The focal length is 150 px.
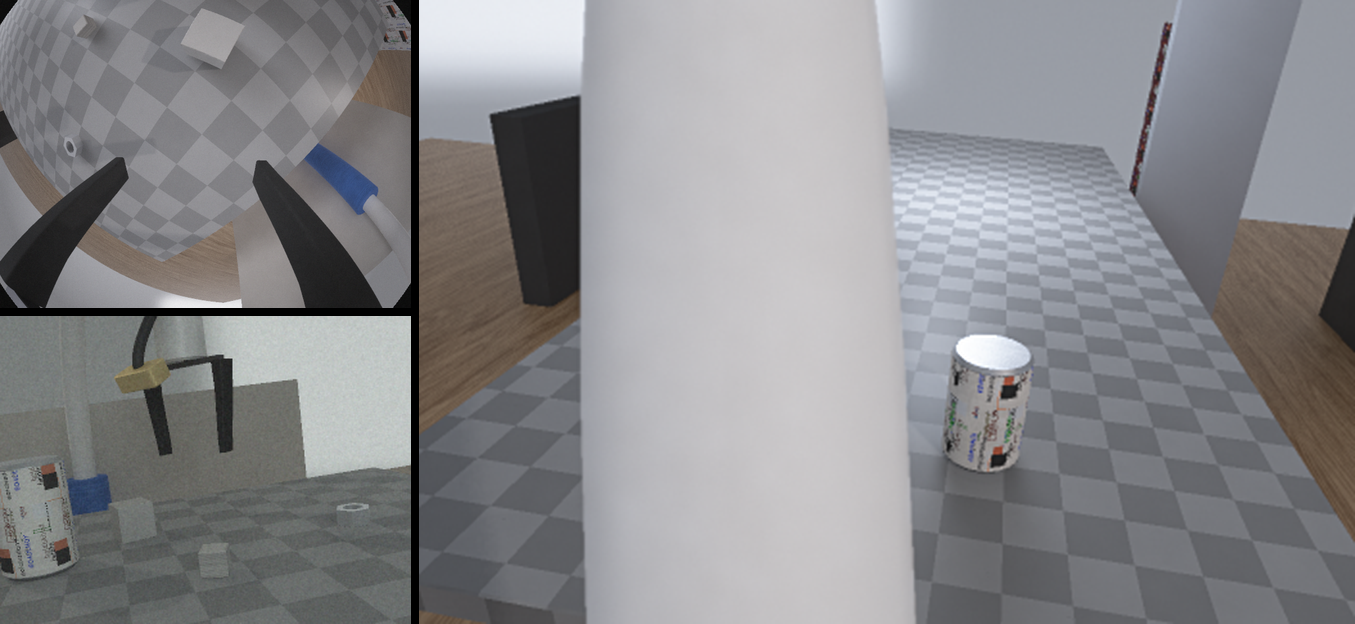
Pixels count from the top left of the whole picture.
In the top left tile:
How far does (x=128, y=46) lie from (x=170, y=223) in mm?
275

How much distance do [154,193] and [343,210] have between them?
498mm

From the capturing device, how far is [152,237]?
10.45 inches

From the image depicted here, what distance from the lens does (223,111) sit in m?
0.164

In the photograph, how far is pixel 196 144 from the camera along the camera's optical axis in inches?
7.13

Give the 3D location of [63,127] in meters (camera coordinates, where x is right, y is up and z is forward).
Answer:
(-0.243, 0.045, 0.174)

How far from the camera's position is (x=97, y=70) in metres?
0.141

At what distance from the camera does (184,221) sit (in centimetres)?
23.8

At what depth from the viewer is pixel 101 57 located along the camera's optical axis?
0.441 feet

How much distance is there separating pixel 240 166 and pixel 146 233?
234 mm

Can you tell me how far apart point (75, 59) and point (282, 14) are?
286 mm

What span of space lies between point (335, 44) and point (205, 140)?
0.776 ft

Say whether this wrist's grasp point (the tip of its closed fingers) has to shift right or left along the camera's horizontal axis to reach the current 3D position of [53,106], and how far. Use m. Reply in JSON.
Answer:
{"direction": "left", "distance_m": 0.252}

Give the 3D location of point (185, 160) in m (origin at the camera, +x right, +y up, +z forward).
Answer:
(-0.026, -0.008, 0.190)

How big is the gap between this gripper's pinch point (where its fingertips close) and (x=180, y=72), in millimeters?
112

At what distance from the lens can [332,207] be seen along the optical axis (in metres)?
0.331

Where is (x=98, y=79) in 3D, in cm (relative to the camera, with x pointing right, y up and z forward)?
(-14.0, 9.8, 14.7)

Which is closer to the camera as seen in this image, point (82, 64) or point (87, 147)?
point (82, 64)

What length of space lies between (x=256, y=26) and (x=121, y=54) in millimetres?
163

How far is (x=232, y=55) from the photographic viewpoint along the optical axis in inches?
5.42

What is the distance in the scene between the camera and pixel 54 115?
16.5cm

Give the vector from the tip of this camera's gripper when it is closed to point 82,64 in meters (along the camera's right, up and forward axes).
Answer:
(-0.161, 0.138, 0.033)

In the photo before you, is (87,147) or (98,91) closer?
(98,91)
